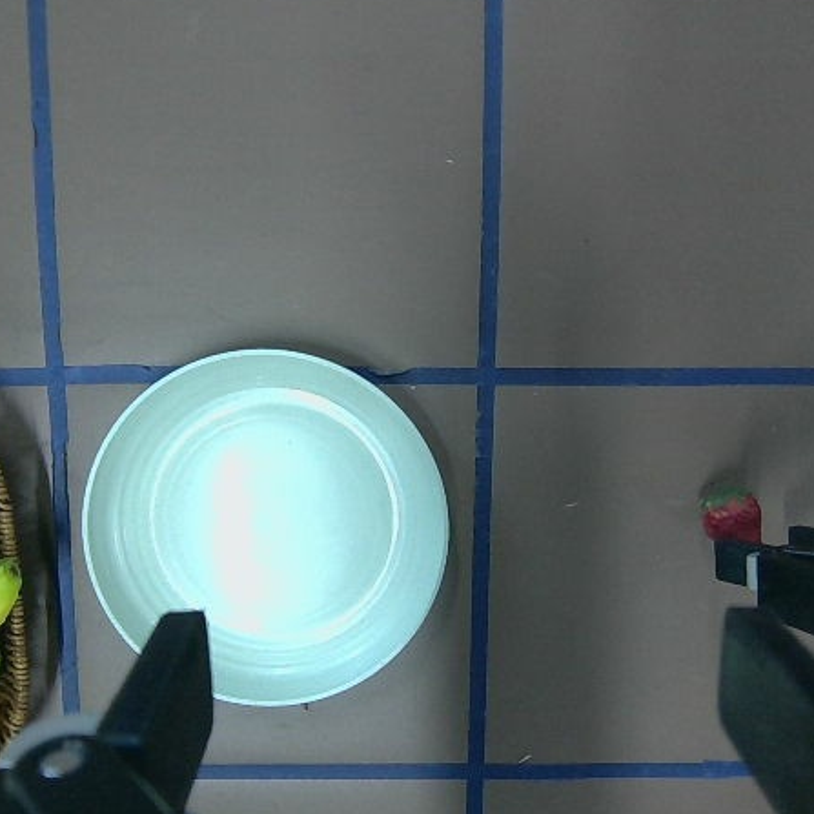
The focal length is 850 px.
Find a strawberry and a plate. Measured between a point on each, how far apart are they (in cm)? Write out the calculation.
Strawberry: at (729, 507), depth ≈ 46.8 cm
Plate: at (264, 496), depth ≈ 47.2 cm
Offset in the image plane ≈ 25.6 cm
Depth offset = 47.2 - 46.8 = 0.4 cm
Distance = √(offset in the image plane² + depth offset²) = √(25.6² + 0.4²) = 25.6 cm
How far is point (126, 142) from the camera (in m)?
0.449
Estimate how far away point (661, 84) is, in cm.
44.8
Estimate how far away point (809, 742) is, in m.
0.111
